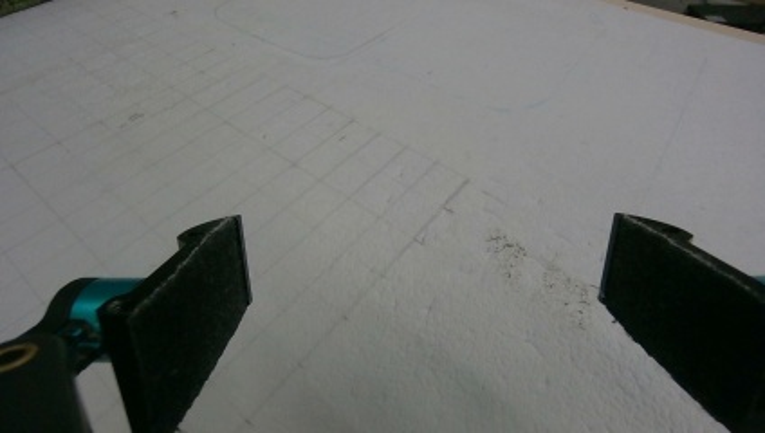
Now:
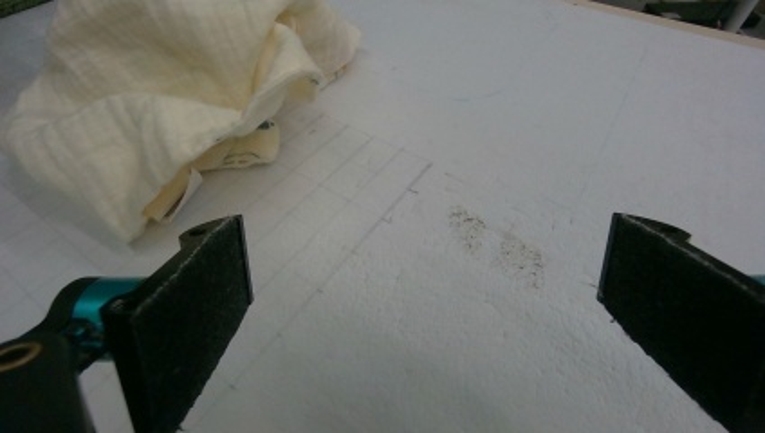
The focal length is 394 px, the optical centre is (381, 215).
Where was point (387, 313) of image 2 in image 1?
[417, 347]
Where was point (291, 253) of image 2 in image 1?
[315, 273]
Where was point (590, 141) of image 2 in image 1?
[643, 162]
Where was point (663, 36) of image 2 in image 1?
[725, 46]
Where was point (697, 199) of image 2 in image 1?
out of view
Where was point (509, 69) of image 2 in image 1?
[554, 78]
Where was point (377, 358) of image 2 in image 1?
[406, 399]
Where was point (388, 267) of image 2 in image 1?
[420, 295]
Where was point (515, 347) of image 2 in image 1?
[558, 397]
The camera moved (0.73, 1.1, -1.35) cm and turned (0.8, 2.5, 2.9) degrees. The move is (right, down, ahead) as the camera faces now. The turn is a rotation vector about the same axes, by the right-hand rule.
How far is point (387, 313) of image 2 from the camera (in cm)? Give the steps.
Same point in image 1: (417, 347)
Lens distortion: small
Without the rotation = (417, 347) rotated by (-0.8, -2.5, -2.9) degrees = (407, 351)
Disparity in y = 351 - 313 = 38 px
Pixels from centre = 351 - 215 = 136 px
Depth = (focal length * move down - pixels from centre * move ahead) / disparity = (394 * 1.1 - 136 * (-1.35)) / 38 = (433.4 - (-183.6)) / 38 = 617 / 38 = 16.2 cm
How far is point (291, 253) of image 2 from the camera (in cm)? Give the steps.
Same point in image 1: (315, 273)
Lens distortion: small
Without the rotation = (315, 273) rotated by (-0.8, -2.5, -2.9) degrees = (300, 283)
Disparity in y = 283 - 253 = 30 px
Pixels from centre = 283 - 215 = 68 px
Depth = (focal length * move down - pixels from centre * move ahead) / disparity = (394 * 1.1 - 68 * (-1.35)) / 30 = (433.4 - (-91.8)) / 30 = 525.2 / 30 = 17.5 cm
